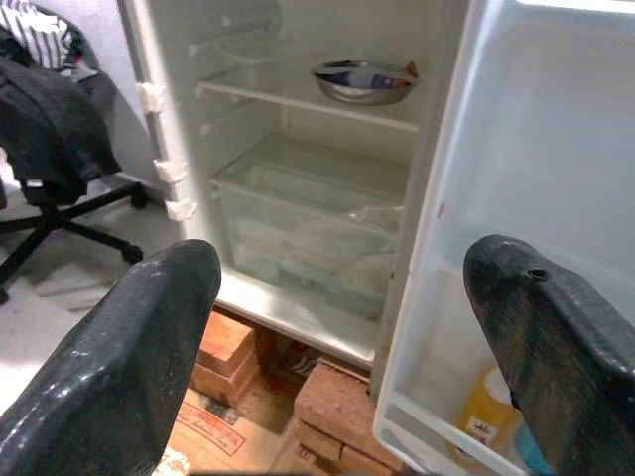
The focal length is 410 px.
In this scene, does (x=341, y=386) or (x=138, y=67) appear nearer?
(x=138, y=67)

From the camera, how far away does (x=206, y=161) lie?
725 millimetres

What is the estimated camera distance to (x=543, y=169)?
0.984 ft

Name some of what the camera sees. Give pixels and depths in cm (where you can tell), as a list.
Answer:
- metal bowl (362, 81): 57.0 cm
- clear crisper drawer (308, 217)

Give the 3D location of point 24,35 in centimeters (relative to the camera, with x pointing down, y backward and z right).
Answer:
(-49.4, -95.8, -71.7)

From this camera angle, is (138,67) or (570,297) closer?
(570,297)

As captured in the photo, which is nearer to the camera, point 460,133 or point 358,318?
point 460,133

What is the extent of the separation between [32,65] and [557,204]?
3.864 feet

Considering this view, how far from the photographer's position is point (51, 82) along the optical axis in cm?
93.6

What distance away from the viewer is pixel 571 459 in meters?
0.065

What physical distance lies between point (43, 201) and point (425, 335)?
89.1cm

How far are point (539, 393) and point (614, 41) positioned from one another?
22.9cm

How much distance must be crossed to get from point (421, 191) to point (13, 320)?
3.805ft

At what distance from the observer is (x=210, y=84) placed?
0.641m

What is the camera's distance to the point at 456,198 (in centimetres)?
33.3

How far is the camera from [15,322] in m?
1.058

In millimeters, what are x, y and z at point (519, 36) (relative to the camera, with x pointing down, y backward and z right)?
(-123, -240, 120)

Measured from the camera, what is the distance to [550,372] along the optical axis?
68mm
